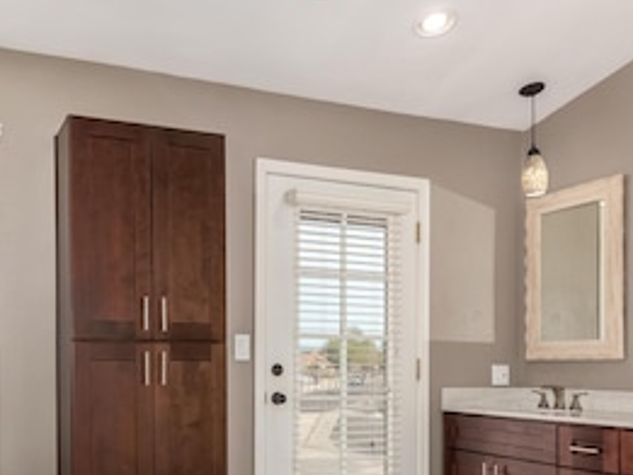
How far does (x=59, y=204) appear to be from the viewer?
3290mm

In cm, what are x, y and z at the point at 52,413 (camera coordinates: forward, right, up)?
(320, -125, -82)

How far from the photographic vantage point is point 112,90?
3.58 metres

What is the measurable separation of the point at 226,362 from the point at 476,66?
2.02 meters

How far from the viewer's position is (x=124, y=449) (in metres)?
3.01

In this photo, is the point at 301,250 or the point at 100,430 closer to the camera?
the point at 100,430

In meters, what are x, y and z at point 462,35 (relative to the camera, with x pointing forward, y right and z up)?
(3.82, 0.67, 0.95)

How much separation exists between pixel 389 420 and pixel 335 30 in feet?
6.87

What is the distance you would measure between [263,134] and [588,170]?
183 centimetres

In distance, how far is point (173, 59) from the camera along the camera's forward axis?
362 cm

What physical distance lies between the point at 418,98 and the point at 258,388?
186cm

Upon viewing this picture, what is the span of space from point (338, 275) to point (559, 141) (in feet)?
5.15

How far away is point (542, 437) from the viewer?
3.67m

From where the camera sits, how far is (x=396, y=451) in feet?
13.5

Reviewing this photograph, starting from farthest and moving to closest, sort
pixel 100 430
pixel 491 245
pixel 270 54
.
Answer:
pixel 491 245, pixel 270 54, pixel 100 430

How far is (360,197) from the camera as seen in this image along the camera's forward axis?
4197mm

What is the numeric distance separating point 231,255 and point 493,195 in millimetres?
1788

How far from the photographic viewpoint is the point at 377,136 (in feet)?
14.2

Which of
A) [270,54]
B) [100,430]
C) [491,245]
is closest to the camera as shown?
[100,430]

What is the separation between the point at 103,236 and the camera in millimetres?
3100

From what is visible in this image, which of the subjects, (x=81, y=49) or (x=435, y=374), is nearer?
(x=81, y=49)

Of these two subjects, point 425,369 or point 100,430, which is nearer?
point 100,430

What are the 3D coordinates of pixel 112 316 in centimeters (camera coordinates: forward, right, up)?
(307, -90, -35)
